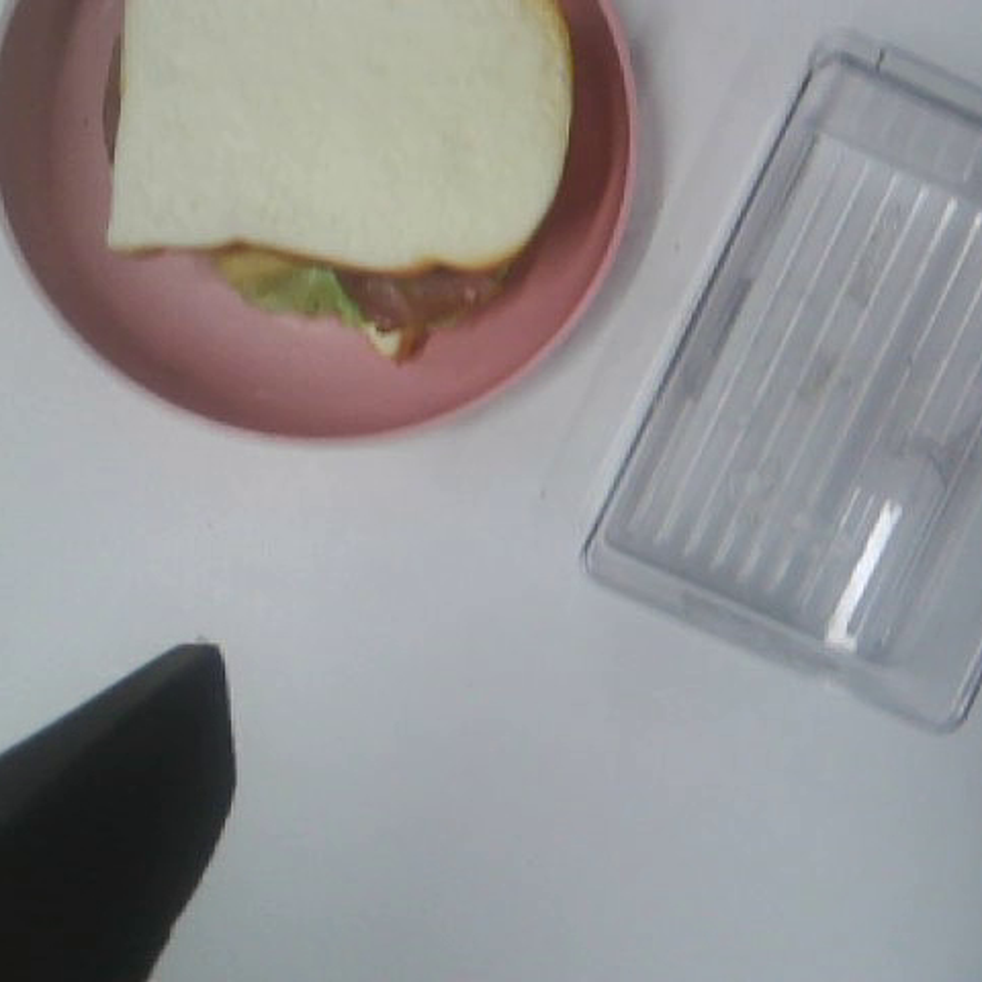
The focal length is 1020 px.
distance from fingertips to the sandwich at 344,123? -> 0.236 meters, roughly.
